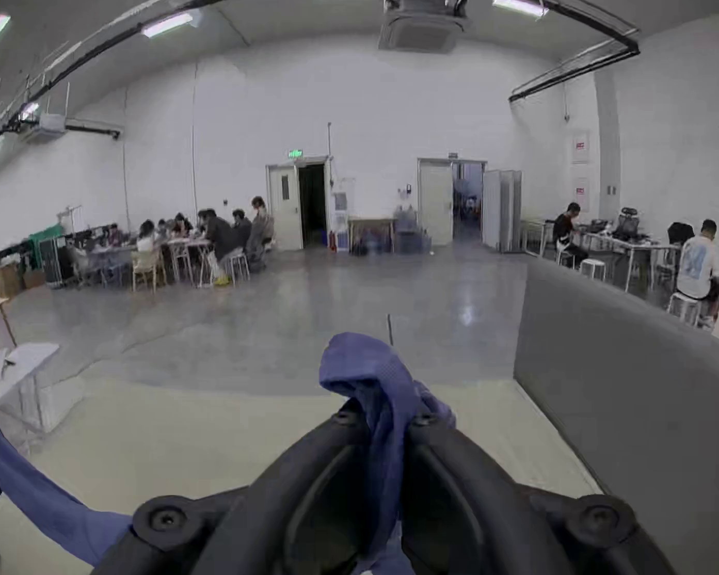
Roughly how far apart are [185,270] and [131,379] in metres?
3.672

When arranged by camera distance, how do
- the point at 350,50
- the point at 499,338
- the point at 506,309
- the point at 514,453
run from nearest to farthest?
the point at 514,453
the point at 499,338
the point at 506,309
the point at 350,50

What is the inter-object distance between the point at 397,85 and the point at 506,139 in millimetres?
3045

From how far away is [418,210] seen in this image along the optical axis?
6.794 metres

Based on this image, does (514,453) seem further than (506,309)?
No

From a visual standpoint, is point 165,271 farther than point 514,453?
Yes

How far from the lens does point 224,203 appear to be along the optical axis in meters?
6.602

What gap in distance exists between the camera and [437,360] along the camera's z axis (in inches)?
86.94

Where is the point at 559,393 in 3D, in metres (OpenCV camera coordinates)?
(0.634, 0.347, 0.759)

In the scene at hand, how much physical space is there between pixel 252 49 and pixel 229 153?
2760mm

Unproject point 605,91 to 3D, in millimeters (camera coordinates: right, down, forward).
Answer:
(6012, -4889, 4409)

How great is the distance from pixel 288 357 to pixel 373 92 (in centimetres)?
627.6

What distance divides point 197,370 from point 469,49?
27.704 feet

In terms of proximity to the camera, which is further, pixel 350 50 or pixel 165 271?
pixel 350 50

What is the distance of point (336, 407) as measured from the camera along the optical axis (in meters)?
1.031

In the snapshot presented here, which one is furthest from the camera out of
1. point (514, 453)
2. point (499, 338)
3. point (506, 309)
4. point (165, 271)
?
point (165, 271)

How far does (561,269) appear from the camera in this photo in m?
0.794

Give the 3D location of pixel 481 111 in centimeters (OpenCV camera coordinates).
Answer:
(295.7, -437.7, 599.6)

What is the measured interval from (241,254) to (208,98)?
469.1cm

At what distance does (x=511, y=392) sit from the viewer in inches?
39.56

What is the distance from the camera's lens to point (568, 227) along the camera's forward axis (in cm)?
381.7

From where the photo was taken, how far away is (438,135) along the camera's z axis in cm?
622.3

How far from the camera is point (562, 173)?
6.422m
